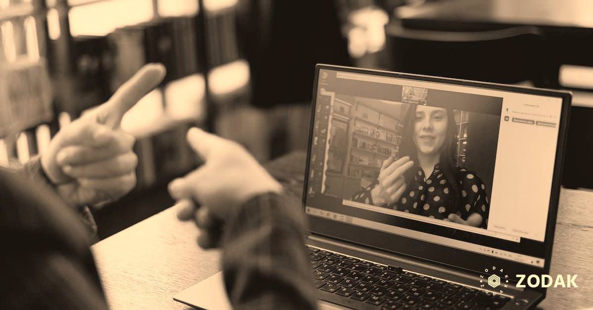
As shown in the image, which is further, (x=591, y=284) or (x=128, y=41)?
(x=128, y=41)

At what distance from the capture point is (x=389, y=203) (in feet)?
3.57

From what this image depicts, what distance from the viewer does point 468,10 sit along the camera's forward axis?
2635 mm

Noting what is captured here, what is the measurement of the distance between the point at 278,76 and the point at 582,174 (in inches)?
67.9

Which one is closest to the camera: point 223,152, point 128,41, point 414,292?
point 223,152

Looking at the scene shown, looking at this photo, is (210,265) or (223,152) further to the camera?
(210,265)

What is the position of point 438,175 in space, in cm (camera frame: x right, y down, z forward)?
(23, 3, 102)

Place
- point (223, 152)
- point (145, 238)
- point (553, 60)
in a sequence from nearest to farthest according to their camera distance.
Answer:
point (223, 152) → point (145, 238) → point (553, 60)

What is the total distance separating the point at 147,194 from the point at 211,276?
2223mm

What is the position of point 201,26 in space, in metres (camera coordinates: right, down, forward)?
(-0.49, -0.67, 3.26)

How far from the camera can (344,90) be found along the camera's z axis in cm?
114

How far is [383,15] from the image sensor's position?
520cm

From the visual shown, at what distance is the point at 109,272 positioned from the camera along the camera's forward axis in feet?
3.64

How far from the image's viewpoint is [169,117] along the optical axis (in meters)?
3.27

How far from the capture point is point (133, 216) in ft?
9.87

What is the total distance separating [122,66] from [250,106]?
3.00ft

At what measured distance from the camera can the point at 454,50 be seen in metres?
1.99

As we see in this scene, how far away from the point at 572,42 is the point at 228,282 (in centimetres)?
208

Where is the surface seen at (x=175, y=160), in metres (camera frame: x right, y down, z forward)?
(-0.65, 0.03, 3.36)

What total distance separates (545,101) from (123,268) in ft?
2.53

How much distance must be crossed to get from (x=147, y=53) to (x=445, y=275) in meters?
2.31

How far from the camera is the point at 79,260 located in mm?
555

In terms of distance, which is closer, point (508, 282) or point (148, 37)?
point (508, 282)
